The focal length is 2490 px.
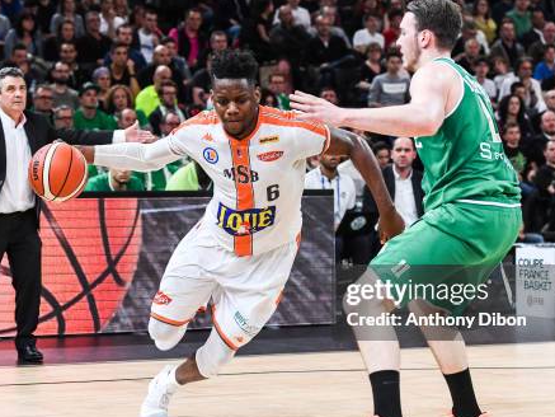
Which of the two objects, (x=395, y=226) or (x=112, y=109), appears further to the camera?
(x=112, y=109)

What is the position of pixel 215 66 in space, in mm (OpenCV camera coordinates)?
(-321, -730, 12821)

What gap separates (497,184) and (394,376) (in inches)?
42.8

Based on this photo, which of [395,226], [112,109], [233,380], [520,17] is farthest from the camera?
[520,17]

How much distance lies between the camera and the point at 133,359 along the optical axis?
753 inches

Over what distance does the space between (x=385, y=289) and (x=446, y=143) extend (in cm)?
82

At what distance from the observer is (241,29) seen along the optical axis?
3557 cm

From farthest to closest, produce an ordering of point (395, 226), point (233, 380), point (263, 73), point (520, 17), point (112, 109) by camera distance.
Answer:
point (520, 17) → point (263, 73) → point (112, 109) → point (233, 380) → point (395, 226)

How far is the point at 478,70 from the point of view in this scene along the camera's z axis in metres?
35.0

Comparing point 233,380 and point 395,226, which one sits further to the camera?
point 233,380

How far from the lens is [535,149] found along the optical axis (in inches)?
1255

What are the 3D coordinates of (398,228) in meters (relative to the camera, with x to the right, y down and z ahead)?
(0.58, 0.10, 12.01)

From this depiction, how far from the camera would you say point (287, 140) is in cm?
1318

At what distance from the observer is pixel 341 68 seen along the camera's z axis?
34919 millimetres

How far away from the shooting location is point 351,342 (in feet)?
70.4

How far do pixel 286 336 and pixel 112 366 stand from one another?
161 inches

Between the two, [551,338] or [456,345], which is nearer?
[456,345]

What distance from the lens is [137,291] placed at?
22.2m

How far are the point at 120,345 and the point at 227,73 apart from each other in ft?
27.3

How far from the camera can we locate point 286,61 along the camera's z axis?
33.8 meters

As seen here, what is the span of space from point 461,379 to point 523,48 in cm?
2845

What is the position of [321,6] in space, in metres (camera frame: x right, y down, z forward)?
(0.67, -3.06, 37.80)

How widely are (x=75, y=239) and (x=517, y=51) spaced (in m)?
18.4
